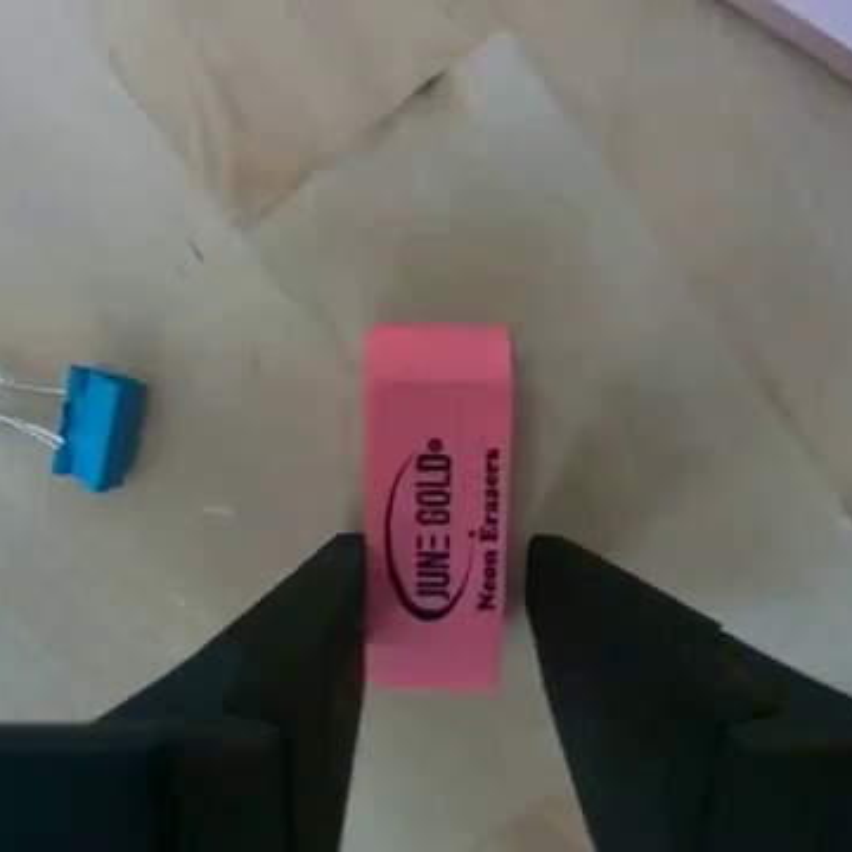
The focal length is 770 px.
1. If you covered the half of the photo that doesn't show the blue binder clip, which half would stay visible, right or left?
Left.
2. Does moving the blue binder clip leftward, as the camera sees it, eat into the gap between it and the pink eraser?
No.
